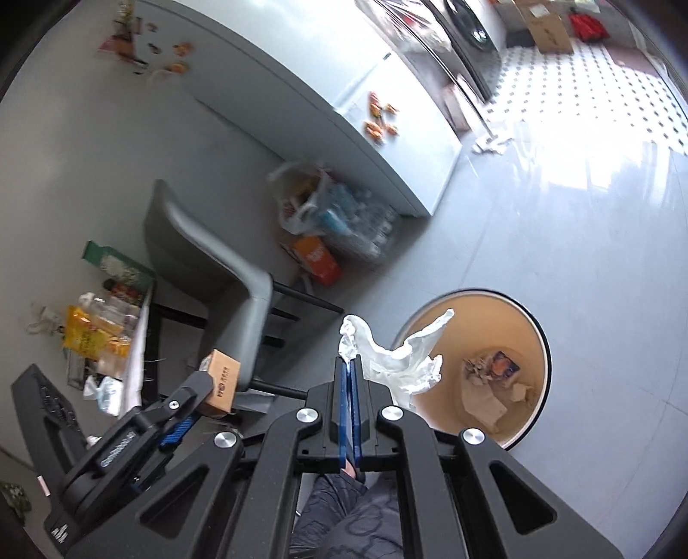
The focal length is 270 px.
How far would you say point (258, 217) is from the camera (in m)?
1.140

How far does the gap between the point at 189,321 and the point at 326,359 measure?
624 millimetres

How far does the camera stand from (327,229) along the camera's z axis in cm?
98.9

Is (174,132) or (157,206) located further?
(174,132)

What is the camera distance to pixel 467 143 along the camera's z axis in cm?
100.5

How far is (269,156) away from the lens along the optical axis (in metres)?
1.051

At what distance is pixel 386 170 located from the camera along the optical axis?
2.704ft

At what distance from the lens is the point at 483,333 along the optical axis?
1.428 ft

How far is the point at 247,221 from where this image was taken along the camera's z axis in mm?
1119

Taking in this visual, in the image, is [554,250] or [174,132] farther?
[174,132]

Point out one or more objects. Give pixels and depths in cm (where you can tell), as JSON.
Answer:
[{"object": "crumpled white tissue", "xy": [396, 357]}, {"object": "cardboard box", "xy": [222, 383], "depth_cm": 17.8}, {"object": "trash bin", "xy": [477, 370], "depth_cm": 47.3}]

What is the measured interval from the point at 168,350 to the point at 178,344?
2.51 inches

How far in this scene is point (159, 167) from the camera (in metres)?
0.801

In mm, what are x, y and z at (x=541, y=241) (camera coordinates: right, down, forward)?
(619, -167, 649)

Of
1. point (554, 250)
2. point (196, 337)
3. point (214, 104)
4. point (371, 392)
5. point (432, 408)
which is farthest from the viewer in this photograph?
point (196, 337)

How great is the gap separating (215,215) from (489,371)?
114.4 centimetres

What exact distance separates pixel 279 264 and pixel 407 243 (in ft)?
2.067

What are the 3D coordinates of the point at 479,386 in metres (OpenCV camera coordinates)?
(0.275, 0.185, 0.463)
